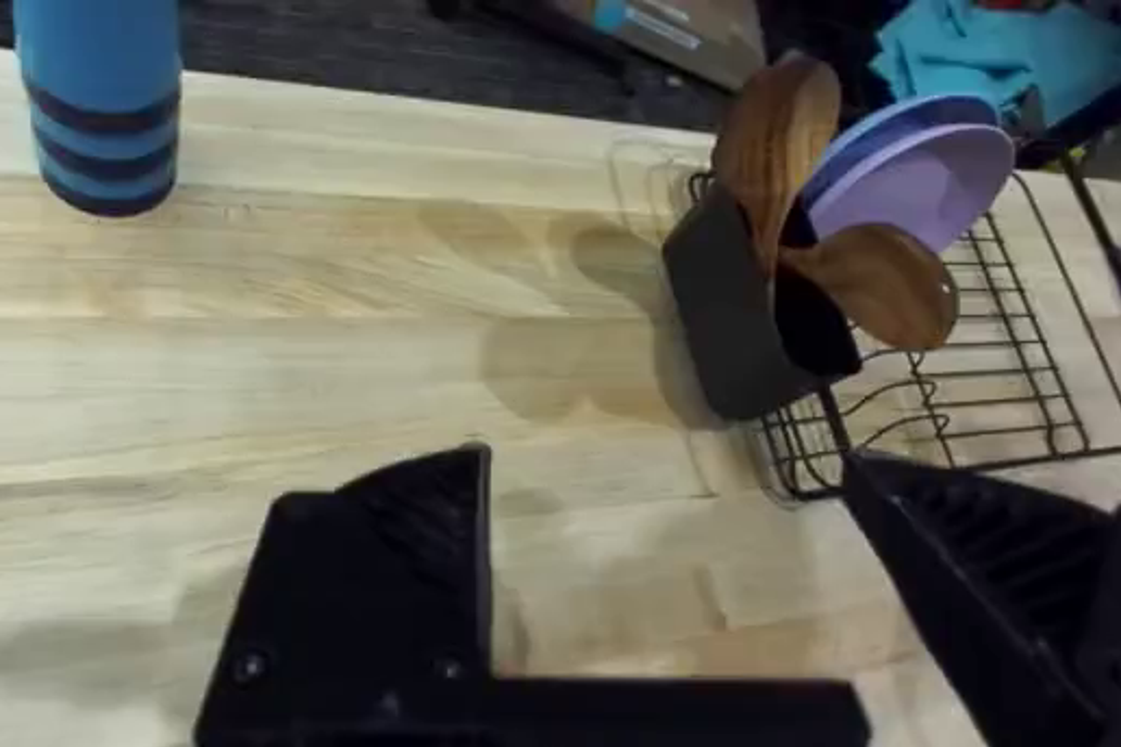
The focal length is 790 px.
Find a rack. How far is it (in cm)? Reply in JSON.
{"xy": [922, 415], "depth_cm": 67.1}
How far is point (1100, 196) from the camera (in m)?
0.909
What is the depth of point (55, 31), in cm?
34.7
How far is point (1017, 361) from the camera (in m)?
0.744
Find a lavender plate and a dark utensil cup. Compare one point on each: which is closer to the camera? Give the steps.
Lavender plate: at (922, 187), depth ≈ 62.5 cm
Dark utensil cup: at (772, 348), depth ≈ 46.6 cm
Comparison: 46.6 < 62.5
Closer to the camera: dark utensil cup
